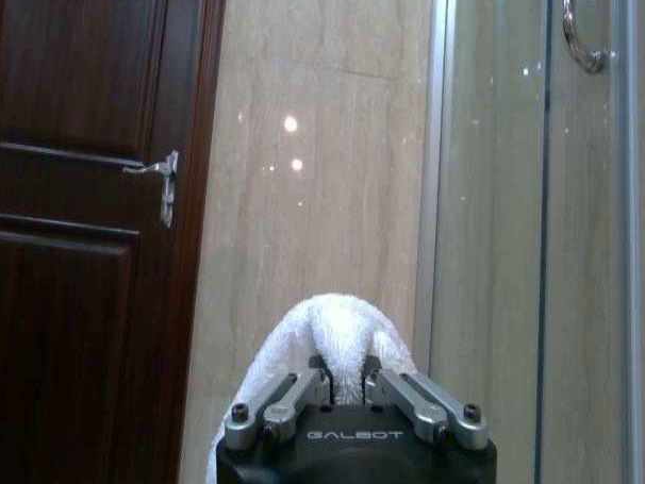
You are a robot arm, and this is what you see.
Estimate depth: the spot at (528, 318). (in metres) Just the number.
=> 0.441
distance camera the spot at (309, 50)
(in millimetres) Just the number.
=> 853
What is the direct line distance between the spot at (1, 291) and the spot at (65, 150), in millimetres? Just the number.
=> 304
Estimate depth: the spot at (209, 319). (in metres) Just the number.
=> 0.779
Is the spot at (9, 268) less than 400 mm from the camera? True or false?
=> False.
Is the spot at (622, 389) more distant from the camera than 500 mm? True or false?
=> False.
